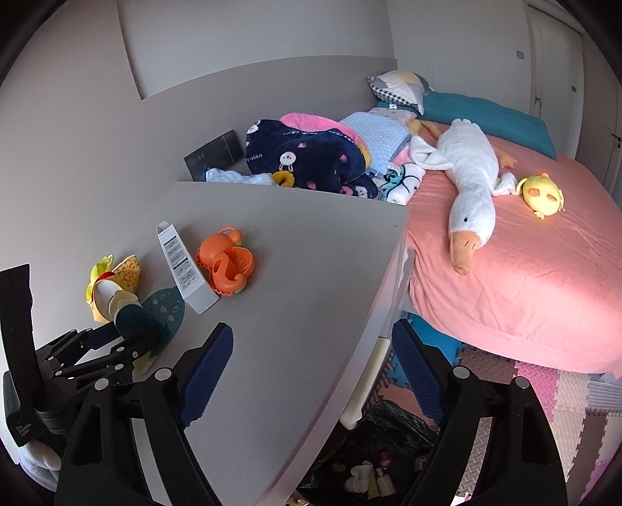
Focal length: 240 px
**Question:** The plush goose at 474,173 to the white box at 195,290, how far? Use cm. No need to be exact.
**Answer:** It's about 82 centimetres.

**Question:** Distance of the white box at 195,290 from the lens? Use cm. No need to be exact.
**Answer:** About 18 centimetres from the camera.

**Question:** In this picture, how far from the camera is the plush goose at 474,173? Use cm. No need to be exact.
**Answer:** Maybe 61 centimetres.

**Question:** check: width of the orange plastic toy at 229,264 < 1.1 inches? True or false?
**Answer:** false

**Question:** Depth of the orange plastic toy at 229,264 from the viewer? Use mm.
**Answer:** Around 202 millimetres.

